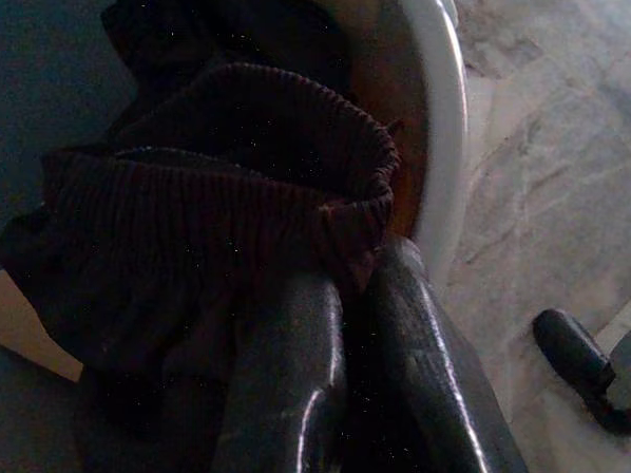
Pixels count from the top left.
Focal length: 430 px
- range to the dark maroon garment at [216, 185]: 10.0 centimetres
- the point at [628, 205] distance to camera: 66.8 centimetres
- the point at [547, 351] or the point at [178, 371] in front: The point at [178, 371]
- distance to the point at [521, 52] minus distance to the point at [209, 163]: 65.1 centimetres
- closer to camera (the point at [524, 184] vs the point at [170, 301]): The point at [170, 301]
